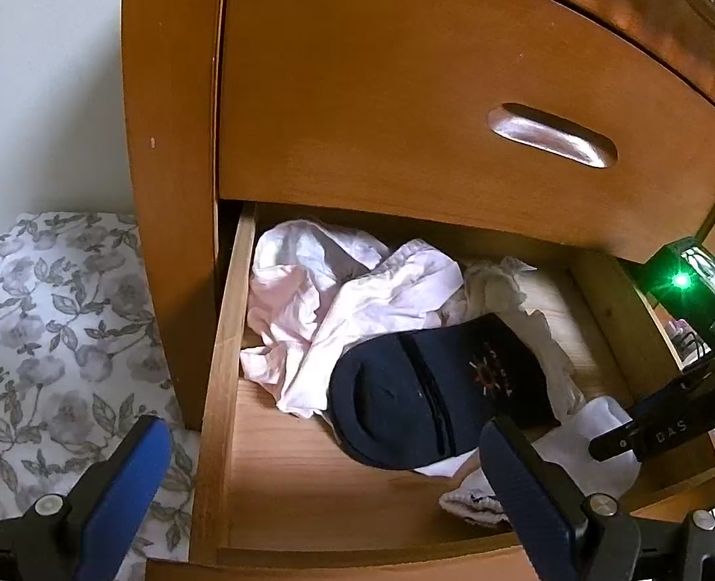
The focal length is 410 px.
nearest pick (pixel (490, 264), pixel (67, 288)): Pixel (490, 264).
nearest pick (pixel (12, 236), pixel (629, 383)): Pixel (629, 383).
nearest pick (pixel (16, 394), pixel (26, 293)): Pixel (16, 394).
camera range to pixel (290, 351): 23 centimetres.
